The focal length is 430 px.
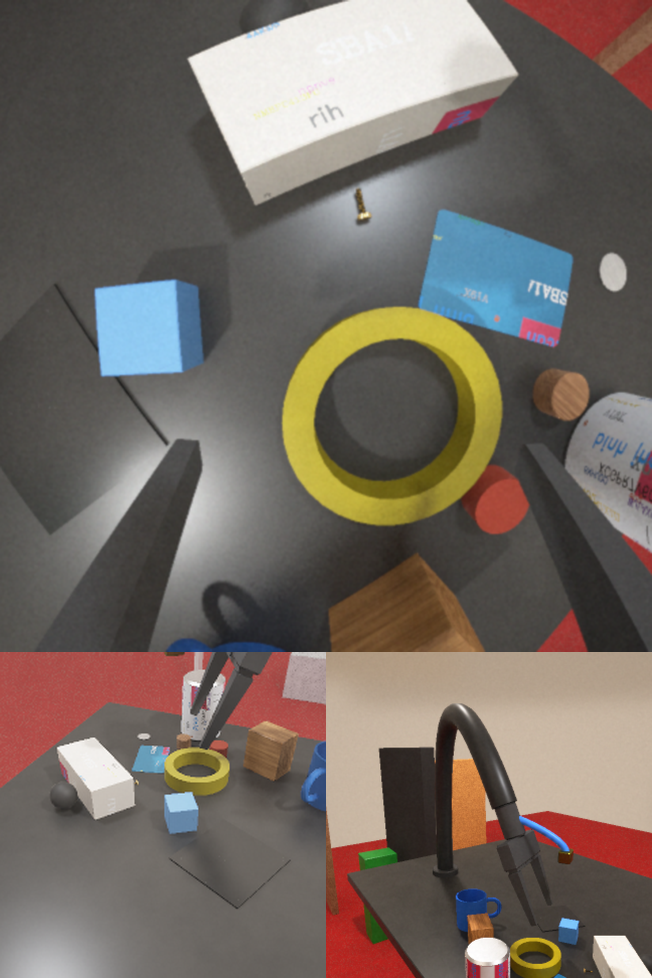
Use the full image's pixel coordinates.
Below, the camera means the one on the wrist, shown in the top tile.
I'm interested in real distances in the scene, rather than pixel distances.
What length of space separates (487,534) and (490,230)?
171 mm

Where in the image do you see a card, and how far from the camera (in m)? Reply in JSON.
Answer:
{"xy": [496, 279], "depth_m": 0.211}

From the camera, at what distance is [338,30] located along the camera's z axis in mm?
156

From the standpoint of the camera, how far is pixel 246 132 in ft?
0.509

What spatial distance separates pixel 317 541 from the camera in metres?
0.210

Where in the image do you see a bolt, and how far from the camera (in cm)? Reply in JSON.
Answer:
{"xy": [362, 207], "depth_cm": 20.4}

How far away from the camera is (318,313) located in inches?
8.19

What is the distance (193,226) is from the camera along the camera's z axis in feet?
0.671

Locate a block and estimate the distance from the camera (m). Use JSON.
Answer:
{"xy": [148, 327], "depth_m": 0.166}

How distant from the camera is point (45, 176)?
7.85 inches

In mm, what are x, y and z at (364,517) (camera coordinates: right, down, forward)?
(19, 90, 187)

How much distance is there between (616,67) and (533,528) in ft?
4.827

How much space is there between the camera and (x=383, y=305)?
0.210 m

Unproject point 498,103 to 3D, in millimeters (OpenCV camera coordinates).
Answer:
(102, -129, 211)

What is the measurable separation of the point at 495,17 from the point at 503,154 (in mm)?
103

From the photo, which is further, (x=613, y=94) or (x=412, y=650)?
(x=613, y=94)

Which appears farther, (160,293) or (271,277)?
(271,277)

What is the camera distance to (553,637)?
3.998 ft

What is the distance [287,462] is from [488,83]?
0.680 ft

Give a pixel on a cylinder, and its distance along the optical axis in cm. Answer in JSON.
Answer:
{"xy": [496, 501], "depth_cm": 19.1}

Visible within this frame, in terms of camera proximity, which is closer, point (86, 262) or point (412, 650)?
point (412, 650)

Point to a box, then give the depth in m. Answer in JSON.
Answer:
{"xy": [348, 86], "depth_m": 0.157}
